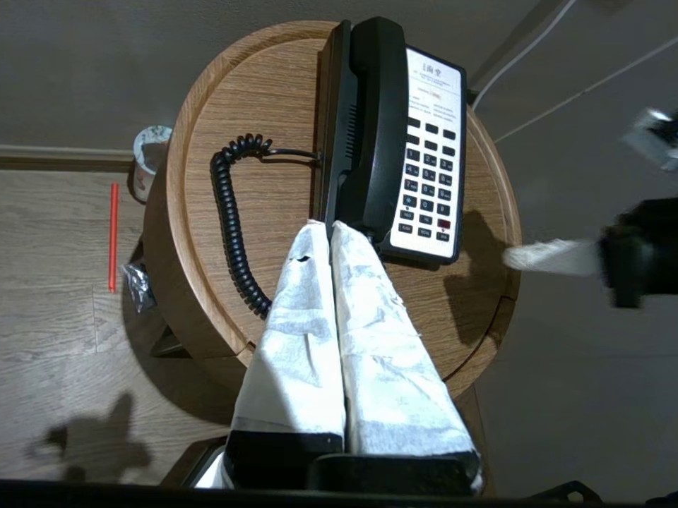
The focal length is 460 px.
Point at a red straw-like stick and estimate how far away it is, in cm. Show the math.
Location: (116, 189)
Edges: (111, 292), (115, 183)
Span in the image = √((115 − 111)² + (292 − 183)²) = 109 px
Real span ≈ 23.1 cm
Distance = focal length × real span ÷ span in the image = 460 × 23.1 ÷ 109 = 97.5 cm
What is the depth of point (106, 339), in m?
0.884
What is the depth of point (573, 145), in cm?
91.2
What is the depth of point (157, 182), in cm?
39.8
